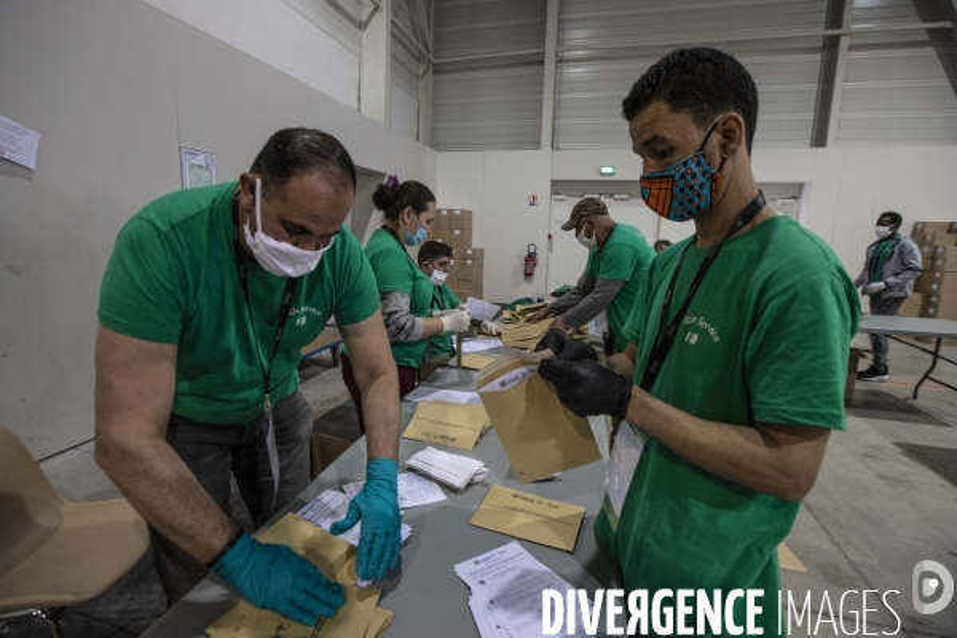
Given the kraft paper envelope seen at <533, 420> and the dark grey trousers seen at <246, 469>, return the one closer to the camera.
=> the kraft paper envelope
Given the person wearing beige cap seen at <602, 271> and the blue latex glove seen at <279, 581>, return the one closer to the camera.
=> the blue latex glove
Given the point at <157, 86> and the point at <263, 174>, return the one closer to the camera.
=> the point at <263, 174>
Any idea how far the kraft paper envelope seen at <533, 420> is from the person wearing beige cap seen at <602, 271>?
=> 1454 mm
